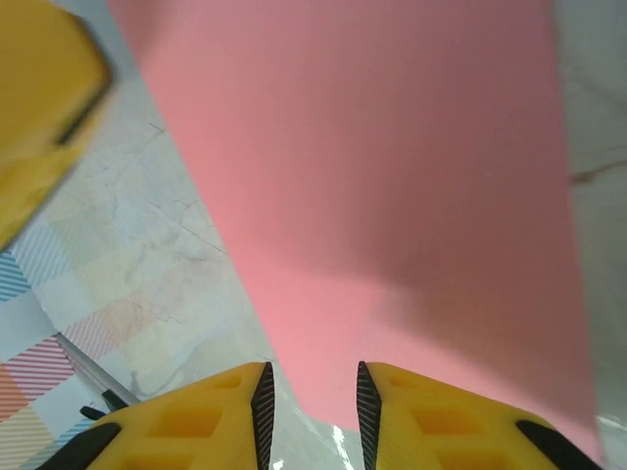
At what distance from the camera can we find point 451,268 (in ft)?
0.278

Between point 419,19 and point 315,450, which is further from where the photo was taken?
point 315,450

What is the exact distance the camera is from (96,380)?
535 millimetres

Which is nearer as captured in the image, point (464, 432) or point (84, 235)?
point (464, 432)

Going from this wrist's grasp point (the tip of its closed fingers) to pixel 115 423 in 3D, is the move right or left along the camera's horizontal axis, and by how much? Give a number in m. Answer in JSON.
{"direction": "left", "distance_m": 0.034}

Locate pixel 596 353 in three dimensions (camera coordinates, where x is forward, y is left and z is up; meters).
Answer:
(0.072, -0.054, -0.022)

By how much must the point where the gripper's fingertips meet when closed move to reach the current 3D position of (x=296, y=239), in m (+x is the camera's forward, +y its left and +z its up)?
(0.022, 0.005, 0.034)

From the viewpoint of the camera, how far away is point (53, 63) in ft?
0.220

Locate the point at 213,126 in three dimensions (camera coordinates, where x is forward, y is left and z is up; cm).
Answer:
(11.7, 2.9, 3.3)

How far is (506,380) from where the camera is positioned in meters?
0.088

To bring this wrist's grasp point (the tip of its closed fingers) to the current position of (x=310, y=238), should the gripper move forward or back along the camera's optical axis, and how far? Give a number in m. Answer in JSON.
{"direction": "forward", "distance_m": 0.018}

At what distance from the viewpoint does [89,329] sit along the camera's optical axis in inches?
15.49

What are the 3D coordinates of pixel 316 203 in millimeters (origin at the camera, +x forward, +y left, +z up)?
(103, -2, 9)

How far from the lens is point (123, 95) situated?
143mm

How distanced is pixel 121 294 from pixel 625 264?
0.888 feet

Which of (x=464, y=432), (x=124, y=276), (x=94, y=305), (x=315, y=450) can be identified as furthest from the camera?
(x=94, y=305)

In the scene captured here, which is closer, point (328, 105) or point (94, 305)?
point (328, 105)

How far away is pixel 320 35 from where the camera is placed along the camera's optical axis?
0.263ft

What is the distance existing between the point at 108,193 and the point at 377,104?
167 millimetres

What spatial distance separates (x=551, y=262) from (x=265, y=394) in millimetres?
64

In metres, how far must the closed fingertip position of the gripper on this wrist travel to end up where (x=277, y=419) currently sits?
0.106

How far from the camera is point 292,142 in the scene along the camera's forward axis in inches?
3.89

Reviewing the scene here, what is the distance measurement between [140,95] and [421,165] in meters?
0.107

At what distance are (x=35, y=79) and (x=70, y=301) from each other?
405mm

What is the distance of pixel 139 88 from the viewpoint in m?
0.134

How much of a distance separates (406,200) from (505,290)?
2.7cm

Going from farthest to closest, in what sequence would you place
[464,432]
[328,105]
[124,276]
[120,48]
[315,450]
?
[124,276] > [315,450] > [120,48] > [328,105] > [464,432]
